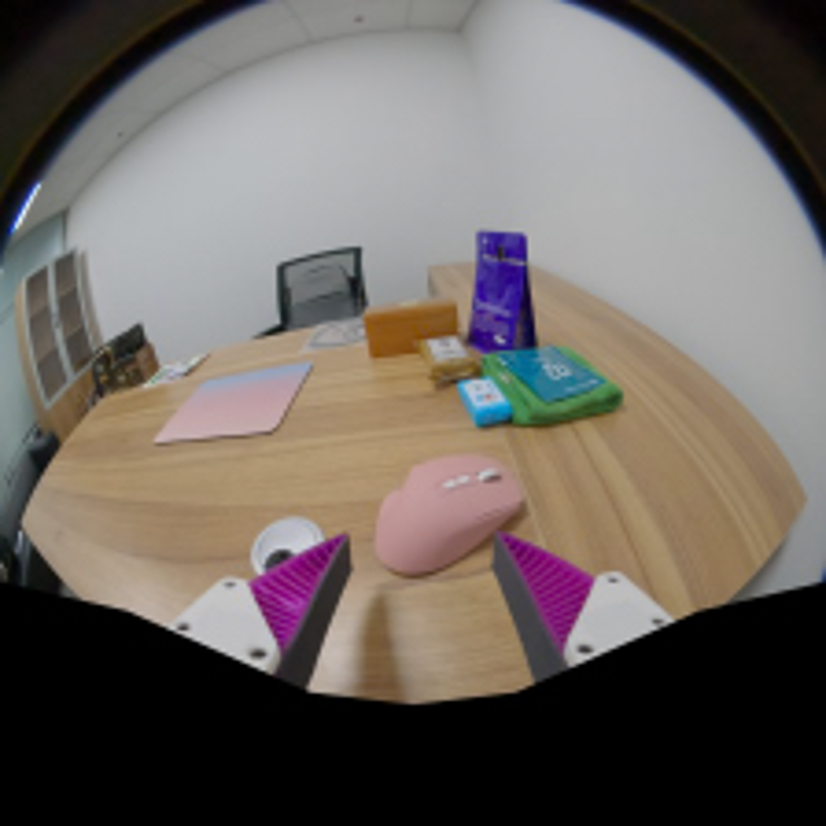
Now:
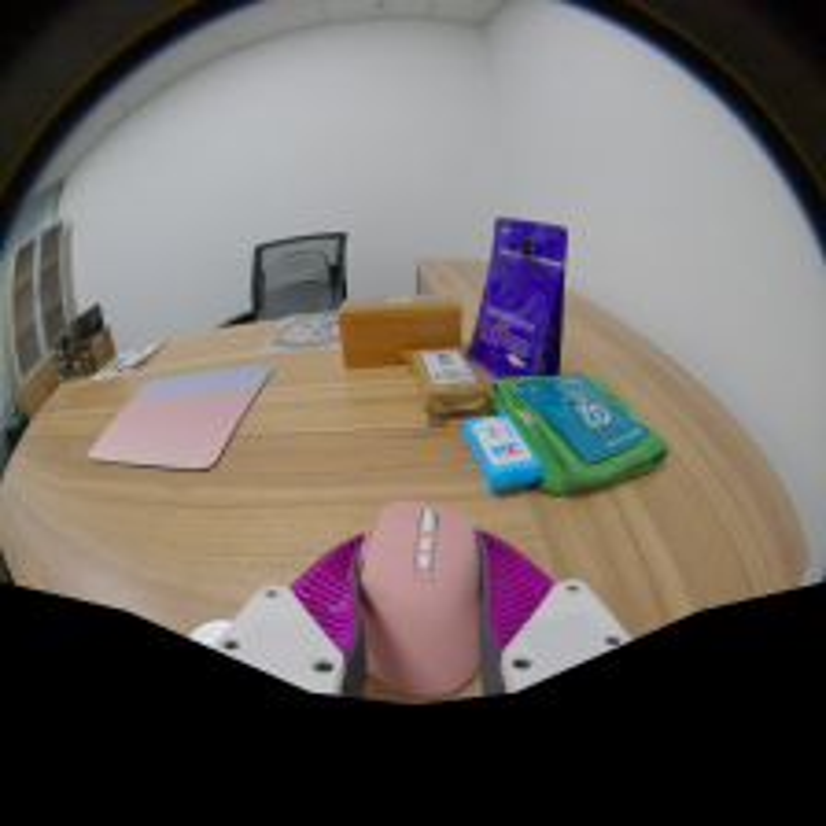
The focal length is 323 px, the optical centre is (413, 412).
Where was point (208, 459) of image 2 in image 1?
[271, 424]
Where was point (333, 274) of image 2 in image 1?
[353, 286]
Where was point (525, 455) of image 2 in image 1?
[499, 399]
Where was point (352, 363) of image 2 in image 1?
[376, 354]
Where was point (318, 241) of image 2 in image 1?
[337, 256]
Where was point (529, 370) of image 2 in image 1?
[510, 346]
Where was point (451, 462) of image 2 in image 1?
[450, 411]
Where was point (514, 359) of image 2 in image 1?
[498, 339]
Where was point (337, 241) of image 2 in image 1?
[353, 255]
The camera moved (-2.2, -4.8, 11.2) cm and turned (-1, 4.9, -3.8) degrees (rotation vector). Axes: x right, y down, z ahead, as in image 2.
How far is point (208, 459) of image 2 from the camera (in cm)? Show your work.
Match in image 1: (271, 424)
Lens distortion: too large to triangulate
Estimated depth ≈ 26.1 cm
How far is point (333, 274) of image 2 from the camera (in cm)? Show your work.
Match in image 1: (353, 286)
Lens distortion: too large to triangulate
Estimated depth ≈ 112.9 cm
